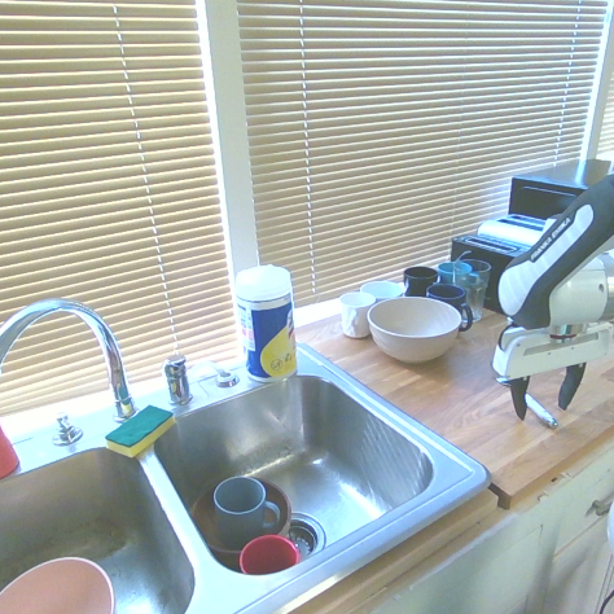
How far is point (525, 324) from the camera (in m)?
0.668
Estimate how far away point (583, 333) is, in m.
0.807
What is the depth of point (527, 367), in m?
0.805
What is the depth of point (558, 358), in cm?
81.5
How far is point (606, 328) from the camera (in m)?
0.808
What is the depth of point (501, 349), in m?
0.796
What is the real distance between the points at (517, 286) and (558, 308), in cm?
5.6
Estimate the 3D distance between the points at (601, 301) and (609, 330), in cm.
20.9
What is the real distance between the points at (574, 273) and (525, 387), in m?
0.303
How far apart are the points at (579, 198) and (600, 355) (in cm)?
39.7
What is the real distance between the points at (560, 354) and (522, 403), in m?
0.101
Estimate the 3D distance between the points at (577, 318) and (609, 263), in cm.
7.9
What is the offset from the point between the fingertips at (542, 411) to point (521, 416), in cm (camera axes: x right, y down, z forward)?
-4.5, 0.4, -2.2
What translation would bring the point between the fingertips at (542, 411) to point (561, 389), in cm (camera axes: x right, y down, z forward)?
3.4, -3.8, 0.2
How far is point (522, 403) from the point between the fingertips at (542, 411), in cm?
6.4
